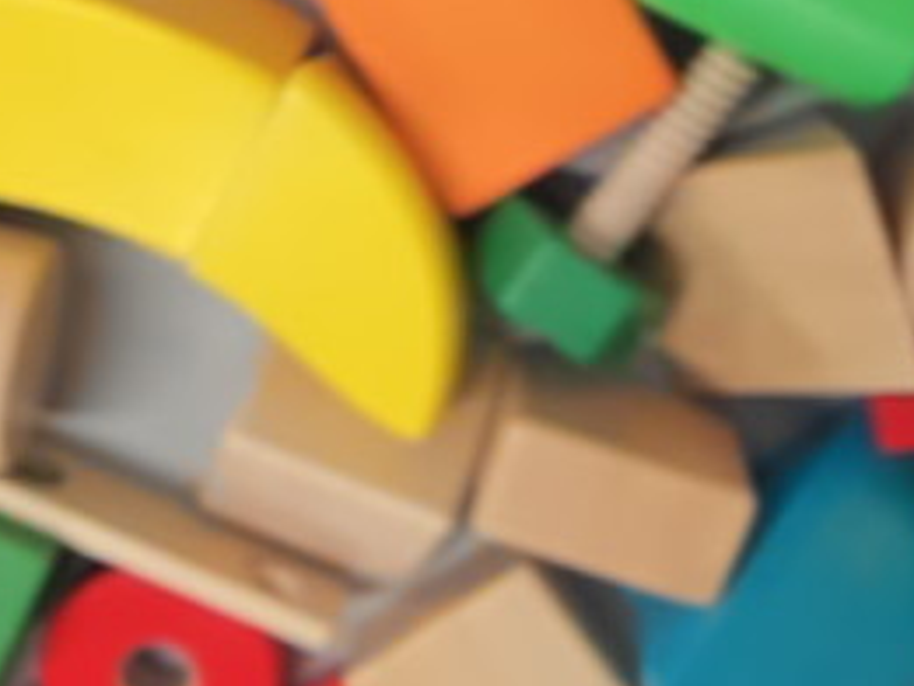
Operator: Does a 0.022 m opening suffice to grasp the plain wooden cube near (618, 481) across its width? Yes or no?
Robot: No.
